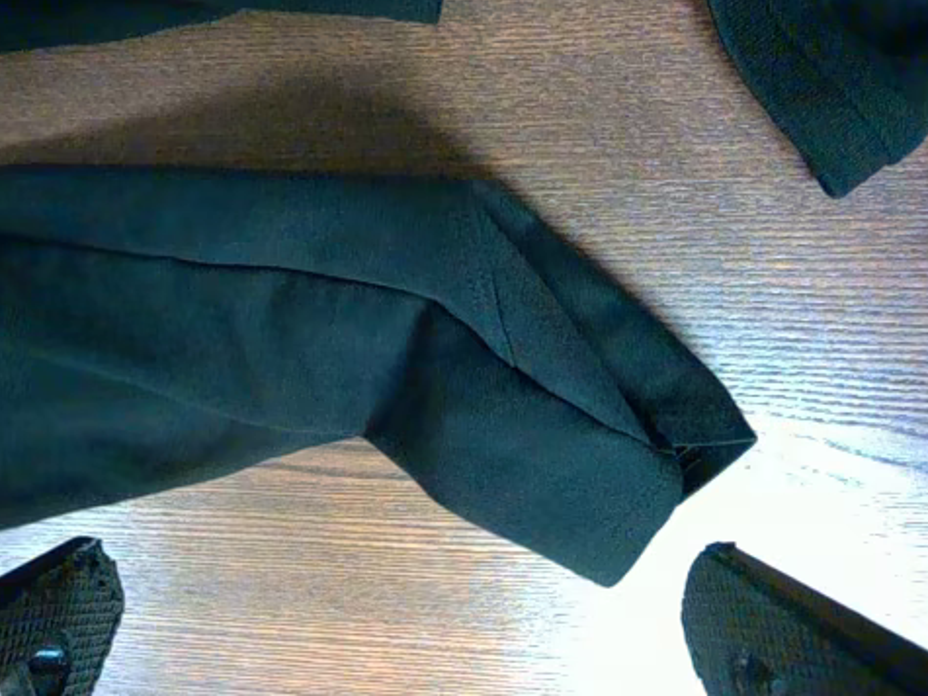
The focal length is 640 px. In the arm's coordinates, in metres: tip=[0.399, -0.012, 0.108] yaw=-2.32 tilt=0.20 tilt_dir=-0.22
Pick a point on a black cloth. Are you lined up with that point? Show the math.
Black cloth: pixel (850, 59)
Going straight down, the gripper lands at: (436, 373)
Offset right in the picture ≈ 0.101 m
Offset up in the picture ≈ 0.086 m
Picture right, in the arm's axes = (cos(yaw), sin(yaw)) = (cos(-2.32), sin(-2.32)) = (-0.681, -0.732)
Picture up, in the arm's axes = (-sin(yaw), cos(yaw)) = (0.732, -0.681)
Move = offset right * picture right + offset up * picture up = 0.101 * (-0.681, -0.732) + 0.086 * (0.732, -0.681) = (-0.006, -0.132) m
New position = tip + move = (0.399, -0.012) + (-0.006, -0.132) = (0.393, -0.144) m
Length of the move = sqrt((-0.006)^2 + (-0.132)^2) = 0.132 m
Lined up (within 0.02 m)? 0.132 >= 0.02, so no
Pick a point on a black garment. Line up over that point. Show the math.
Black garment: pixel (79, 335)
Going straight down, the gripper lands at: (436, 373)
Offset right in the picture ≈ -0.117 m
Offset up in the picture ≈ 0.007 m
Picture right, in the arm's axes = (cos(yaw), sin(yaw)) = (cos(-2.32), sin(-2.32)) = (-0.681, -0.732)
Picture up, in the arm's axes = (-sin(yaw), cos(yaw)) = (0.732, -0.681)
Move = offset right * picture right + offset up * picture up = -0.117 * (-0.681, -0.732) + 0.007 * (0.732, -0.681) = (0.085, 0.081) m
New position = tip + move = (0.399, -0.012) + (0.085, 0.081) = (0.484, 0.069) m
Length of the move = sqrt(0.085^2 + 0.081^2) = 0.117 m
Lined up already (within 0.02 m)? 0.117 >= 0.02, so no
